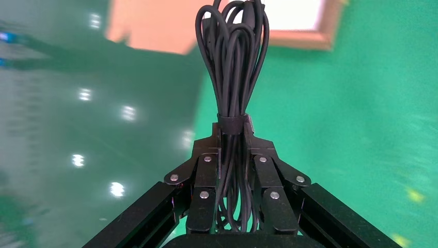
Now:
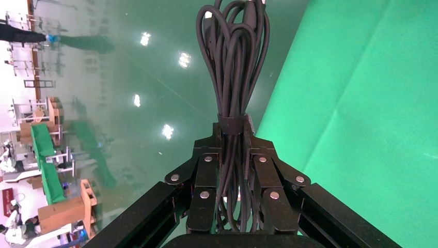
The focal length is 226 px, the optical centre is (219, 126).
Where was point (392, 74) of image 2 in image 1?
[278, 128]
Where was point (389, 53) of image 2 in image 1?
[272, 111]
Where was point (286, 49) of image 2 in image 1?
[193, 111]
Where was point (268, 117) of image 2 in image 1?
hidden
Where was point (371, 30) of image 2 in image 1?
[255, 93]
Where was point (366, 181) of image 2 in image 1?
hidden
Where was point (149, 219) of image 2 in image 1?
on the gripper
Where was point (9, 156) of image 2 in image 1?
out of view
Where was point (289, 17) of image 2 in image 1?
[191, 83]
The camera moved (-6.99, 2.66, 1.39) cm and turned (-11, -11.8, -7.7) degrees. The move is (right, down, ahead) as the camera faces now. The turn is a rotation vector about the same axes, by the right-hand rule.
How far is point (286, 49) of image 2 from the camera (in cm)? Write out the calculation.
Match in image 1: (193, 111)
Lens distortion: small
Corrected for the turn = (193, 111) rotated by (11, 11.8, 7.7) degrees = (245, 66)
Shift in x = 245 - 286 = -41 px
Pixels from centre = 245 - 219 = 26 px
Depth = (focal length * move right - pixels from centre * move ahead) / shift = (226 * (-6.99) - 26 * 1.39) / (-41) = (-1579.74 - 36.14) / (-41) = -1615.88 / (-41) = 39.4 cm
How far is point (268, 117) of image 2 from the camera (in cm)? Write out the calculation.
Match in image 1: hidden, so can't triangulate
Depth by eye ~ 43.0 cm
